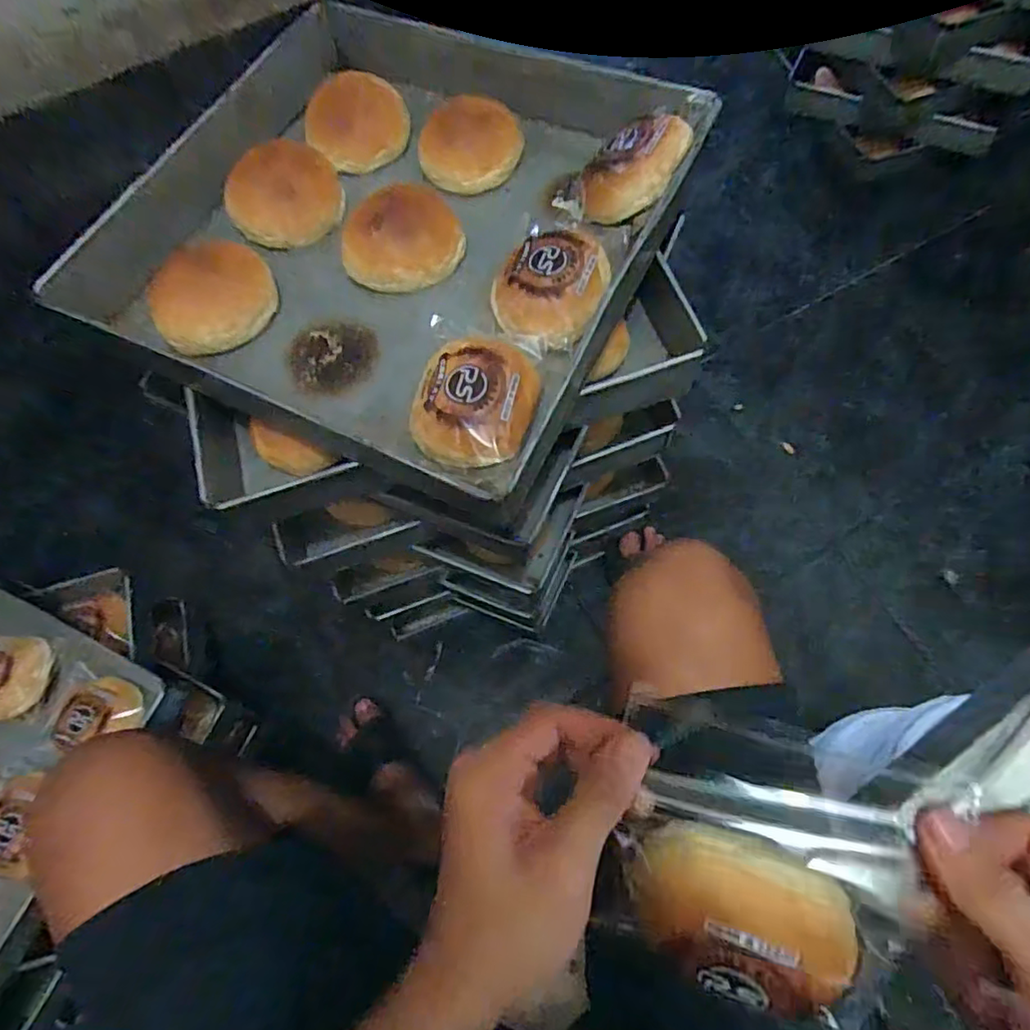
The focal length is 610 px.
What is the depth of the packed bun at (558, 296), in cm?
47.1
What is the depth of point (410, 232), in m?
0.49
